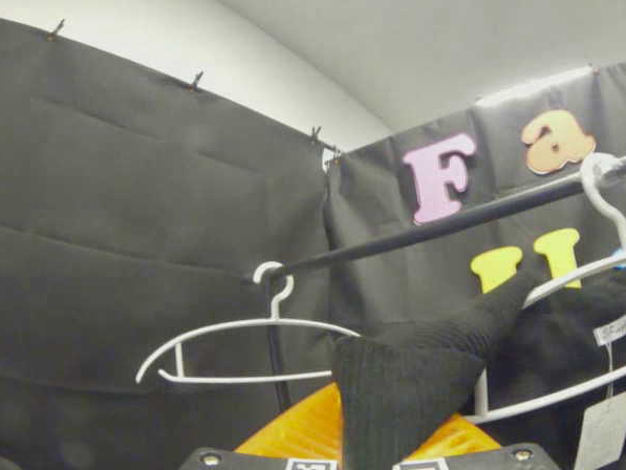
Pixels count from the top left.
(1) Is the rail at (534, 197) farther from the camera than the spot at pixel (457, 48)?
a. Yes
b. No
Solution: b
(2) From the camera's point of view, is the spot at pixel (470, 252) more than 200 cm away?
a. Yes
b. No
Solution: b
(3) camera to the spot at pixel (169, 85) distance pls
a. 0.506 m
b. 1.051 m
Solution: b
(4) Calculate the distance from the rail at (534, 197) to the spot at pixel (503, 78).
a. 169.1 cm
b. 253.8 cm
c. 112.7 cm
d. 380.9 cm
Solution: b
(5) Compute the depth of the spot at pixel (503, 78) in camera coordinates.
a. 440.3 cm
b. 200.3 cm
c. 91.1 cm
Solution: b
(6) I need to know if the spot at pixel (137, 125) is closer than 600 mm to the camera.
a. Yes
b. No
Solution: b
